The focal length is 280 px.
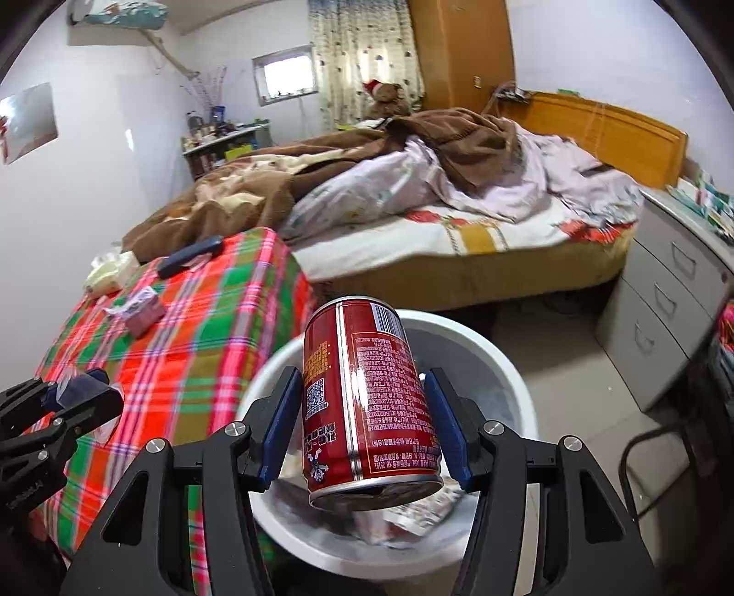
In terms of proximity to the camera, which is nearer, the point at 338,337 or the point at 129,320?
the point at 338,337

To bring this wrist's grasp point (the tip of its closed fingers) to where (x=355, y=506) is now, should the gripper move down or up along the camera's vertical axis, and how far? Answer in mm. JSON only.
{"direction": "down", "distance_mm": 42}

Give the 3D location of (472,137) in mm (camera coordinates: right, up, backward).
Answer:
(372, 551, -765)

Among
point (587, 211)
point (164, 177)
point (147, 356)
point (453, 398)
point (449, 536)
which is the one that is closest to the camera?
point (453, 398)

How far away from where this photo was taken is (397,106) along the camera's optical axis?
2.007 m

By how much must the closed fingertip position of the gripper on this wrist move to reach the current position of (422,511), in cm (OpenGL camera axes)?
(5.0, -13.3, -5.1)

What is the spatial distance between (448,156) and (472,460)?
34.74 inches

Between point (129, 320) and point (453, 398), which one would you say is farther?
point (129, 320)

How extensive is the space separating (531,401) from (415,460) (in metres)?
0.159

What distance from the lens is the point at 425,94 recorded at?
189.2 centimetres

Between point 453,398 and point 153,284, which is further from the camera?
point 153,284

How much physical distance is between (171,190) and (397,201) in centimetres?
196.9

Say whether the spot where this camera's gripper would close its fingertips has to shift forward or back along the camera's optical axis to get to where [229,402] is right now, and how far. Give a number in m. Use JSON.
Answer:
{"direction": "forward", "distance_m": 0.099}

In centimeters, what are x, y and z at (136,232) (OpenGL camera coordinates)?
(-73.5, 23.5, -68.8)

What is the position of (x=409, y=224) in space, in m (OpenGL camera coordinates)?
(0.122, 0.195, -0.672)

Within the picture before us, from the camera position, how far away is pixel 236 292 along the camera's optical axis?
360mm

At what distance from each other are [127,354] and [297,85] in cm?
271.2

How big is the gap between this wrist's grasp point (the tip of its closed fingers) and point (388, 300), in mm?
519

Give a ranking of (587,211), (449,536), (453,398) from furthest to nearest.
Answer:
(587,211) > (449,536) > (453,398)

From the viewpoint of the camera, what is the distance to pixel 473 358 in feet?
0.790

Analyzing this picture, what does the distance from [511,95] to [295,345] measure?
1.961 metres

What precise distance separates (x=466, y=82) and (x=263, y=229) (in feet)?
6.087

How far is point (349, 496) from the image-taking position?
8.3 centimetres

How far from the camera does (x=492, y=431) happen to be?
72 millimetres

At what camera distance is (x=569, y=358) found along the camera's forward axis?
2.379ft

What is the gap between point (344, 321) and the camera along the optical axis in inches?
4.50

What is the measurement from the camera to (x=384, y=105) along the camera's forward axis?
2.031 meters
